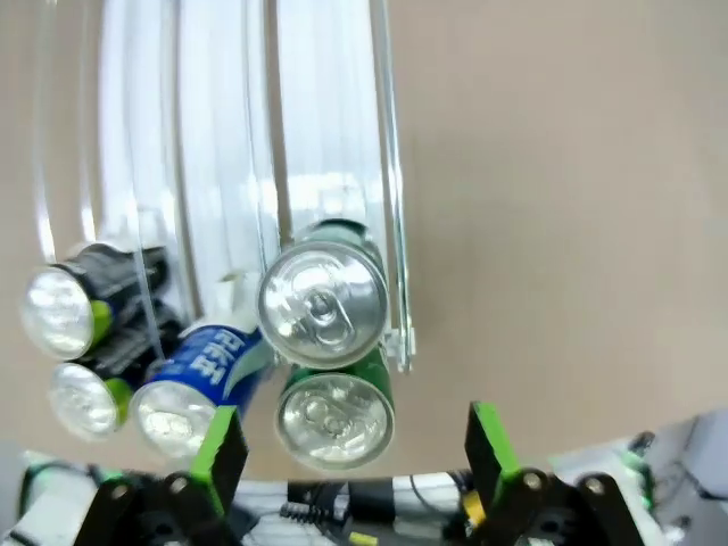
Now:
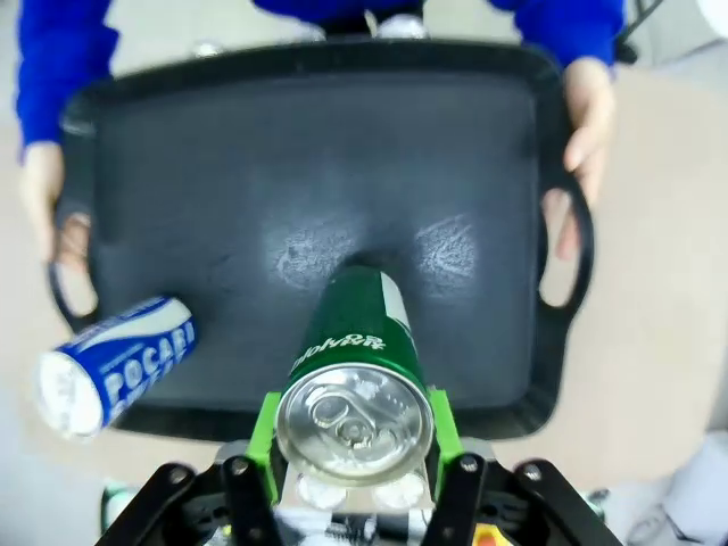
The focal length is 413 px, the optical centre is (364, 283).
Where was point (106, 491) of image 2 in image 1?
[30, 469]
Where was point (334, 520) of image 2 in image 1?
[292, 496]
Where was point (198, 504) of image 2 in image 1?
on the gripper
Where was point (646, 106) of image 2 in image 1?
out of view
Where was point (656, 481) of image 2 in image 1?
[674, 435]
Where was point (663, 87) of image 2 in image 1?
out of view
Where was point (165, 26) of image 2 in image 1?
out of view
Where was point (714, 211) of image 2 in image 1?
out of view
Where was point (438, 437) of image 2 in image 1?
on the gripper
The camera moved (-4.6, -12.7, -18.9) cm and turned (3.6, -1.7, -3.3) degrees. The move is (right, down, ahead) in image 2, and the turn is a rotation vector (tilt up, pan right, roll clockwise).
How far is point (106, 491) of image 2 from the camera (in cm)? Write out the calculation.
In image 1: (30, 469)
Lens distortion: too large to triangulate
Depth by eye: about 70.4 cm
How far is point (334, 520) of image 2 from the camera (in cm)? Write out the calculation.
In image 1: (292, 496)
Lens distortion: too large to triangulate
Depth by eye: about 68.8 cm
